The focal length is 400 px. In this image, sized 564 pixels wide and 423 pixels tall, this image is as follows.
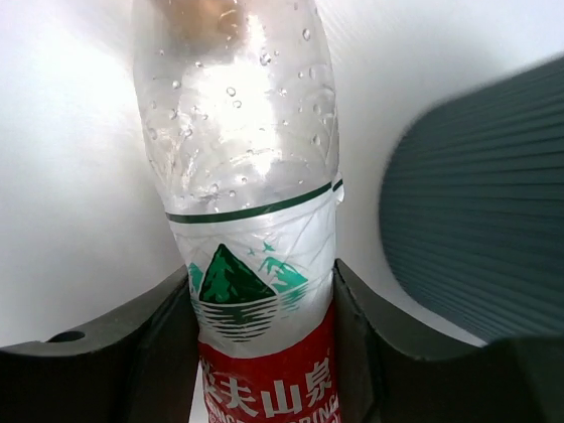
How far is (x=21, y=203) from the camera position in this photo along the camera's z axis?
0.639ft

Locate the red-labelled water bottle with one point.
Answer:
(251, 226)

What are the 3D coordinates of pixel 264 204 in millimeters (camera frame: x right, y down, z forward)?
(-4, -2, 98)

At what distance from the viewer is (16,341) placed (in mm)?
198

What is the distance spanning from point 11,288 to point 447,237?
22.1 centimetres

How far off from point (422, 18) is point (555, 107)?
133mm

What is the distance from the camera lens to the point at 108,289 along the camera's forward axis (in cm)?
21.1

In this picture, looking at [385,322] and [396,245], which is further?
[396,245]

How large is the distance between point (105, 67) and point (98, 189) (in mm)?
63

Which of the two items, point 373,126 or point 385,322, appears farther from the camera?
point 373,126

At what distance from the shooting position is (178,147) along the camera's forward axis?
0.10m

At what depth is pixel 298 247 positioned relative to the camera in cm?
10.2

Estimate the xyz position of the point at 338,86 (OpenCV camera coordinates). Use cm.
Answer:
(3.6, -7.9, 24.9)

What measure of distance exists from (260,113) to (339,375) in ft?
0.25

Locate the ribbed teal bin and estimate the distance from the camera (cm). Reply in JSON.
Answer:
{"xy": [508, 206], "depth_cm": 16.5}

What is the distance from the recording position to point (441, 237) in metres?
0.20

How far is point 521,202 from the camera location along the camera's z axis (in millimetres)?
160

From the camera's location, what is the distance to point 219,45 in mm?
102
